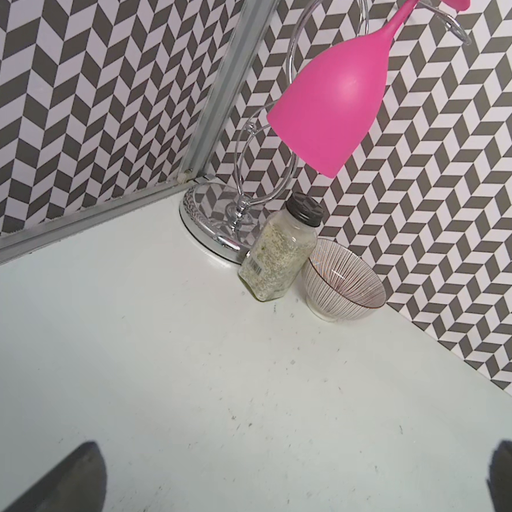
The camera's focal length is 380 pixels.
- What should the robot do to move the small bowl at (344,305) to where the spice jar at (282,247) is? Give the distances along the camera's left/right, up/down and forward/back. (in centimeters) A rough figure will do.
- 7 centimetres left / 6 centimetres up / 2 centimetres back
- is the spice jar less than 3 centimetres across
- no
